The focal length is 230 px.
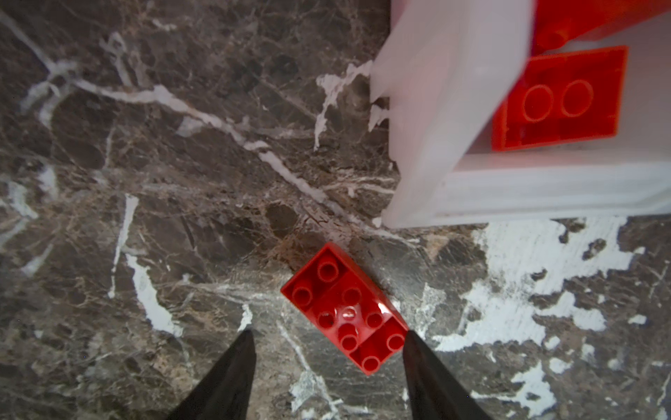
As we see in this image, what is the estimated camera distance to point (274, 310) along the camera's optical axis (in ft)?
0.433

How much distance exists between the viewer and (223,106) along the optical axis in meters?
0.111

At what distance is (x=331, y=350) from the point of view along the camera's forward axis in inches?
5.44

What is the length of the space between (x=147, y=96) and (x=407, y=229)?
0.140 m

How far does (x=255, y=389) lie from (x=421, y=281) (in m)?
0.115

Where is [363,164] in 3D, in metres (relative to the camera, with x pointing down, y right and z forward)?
(-0.021, 0.018, 0.119)

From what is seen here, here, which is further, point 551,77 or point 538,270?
point 538,270

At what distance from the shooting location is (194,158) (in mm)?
115

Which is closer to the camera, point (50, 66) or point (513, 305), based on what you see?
point (50, 66)

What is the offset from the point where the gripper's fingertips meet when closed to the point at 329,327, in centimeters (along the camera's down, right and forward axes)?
(0.1, 0.1, 1.5)

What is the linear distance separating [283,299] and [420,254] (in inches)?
3.12

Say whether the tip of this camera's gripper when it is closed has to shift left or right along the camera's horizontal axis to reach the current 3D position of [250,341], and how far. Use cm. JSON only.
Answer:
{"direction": "left", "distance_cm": 2.9}

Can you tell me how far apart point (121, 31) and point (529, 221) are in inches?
8.61

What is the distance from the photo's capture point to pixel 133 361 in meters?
0.134

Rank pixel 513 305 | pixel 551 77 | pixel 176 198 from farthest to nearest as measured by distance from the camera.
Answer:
1. pixel 513 305
2. pixel 176 198
3. pixel 551 77

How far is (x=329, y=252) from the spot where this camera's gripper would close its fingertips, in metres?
0.035

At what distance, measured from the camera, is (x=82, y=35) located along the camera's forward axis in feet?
0.338

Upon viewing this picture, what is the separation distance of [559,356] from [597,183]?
4.92 inches

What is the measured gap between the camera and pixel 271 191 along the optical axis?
120 millimetres

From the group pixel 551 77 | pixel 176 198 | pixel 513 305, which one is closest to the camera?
pixel 551 77

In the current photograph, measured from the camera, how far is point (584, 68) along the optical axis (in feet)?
0.312

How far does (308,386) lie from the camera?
5.60 inches

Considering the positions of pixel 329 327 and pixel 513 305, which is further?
pixel 513 305

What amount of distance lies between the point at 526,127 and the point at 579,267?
9.6cm

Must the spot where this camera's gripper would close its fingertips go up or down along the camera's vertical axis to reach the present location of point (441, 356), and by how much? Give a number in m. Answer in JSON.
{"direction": "down", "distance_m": 0.033}

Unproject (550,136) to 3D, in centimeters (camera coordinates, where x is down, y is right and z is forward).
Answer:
(-2.9, 9.4, 9.9)

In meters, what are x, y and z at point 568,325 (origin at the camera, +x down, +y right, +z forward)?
(0.066, 0.147, 0.143)
